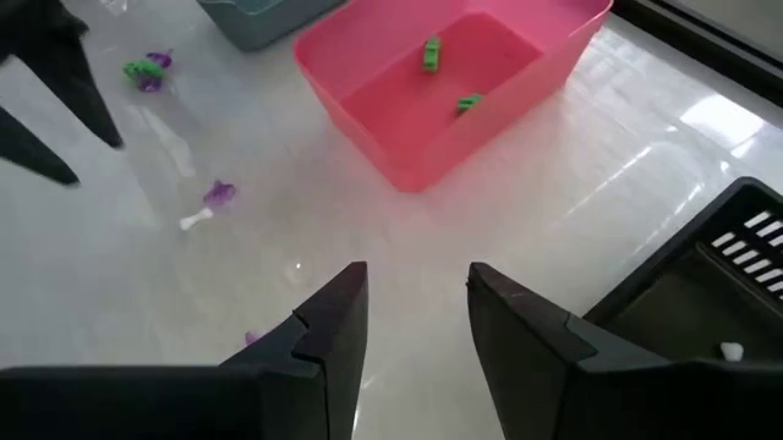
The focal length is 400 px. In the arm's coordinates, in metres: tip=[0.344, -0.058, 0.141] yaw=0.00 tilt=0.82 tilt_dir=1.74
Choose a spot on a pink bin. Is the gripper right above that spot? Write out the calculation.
Pink bin: at (515, 40)
Spot straight below the gripper: (448, 352)
Error right in the picture ≈ 0.069 m
Error up in the picture ≈ 0.243 m
Picture right, in the arm's axes = (cos(yaw), sin(yaw)) = (cos(0.00), sin(0.00)) = (1.000, 0.000)
Picture up, in the arm's axes = (-sin(yaw), cos(yaw)) = (0.000, 1.000)
Move = error right × picture right + error up × picture up = 0.069 × (1.000, 0.000) + 0.243 × (0.000, 1.000) = (0.069, 0.243) m
Target = tip + move = (0.344, -0.058) + (0.069, 0.243) = (0.413, 0.185) m
Length of the move = √(0.069² + 0.243²) = 0.253 m
Lined up (within 0.02 m)? 0.253 ≥ 0.02, so no
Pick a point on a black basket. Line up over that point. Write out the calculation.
Black basket: at (697, 300)
Spot straight below the gripper: (448, 352)
Error right in the picture ≈ 0.145 m
Error up in the picture ≈ 0.027 m
Picture right, in the arm's axes = (cos(yaw), sin(yaw)) = (cos(0.00), sin(0.00)) = (1.000, 0.000)
Picture up, in the arm's axes = (-sin(yaw), cos(yaw)) = (0.000, 1.000)
Move = error right × picture right + error up × picture up = 0.145 × (1.000, 0.000) + 0.027 × (0.000, 1.000) = (0.145, 0.027) m
Target = tip + move = (0.344, -0.058) + (0.145, 0.027) = (0.489, -0.031) m
Length of the move = √(0.145² + 0.027²) = 0.147 m
Lined up to begin with (within 0.02 m)? 0.147 ≥ 0.02, so no
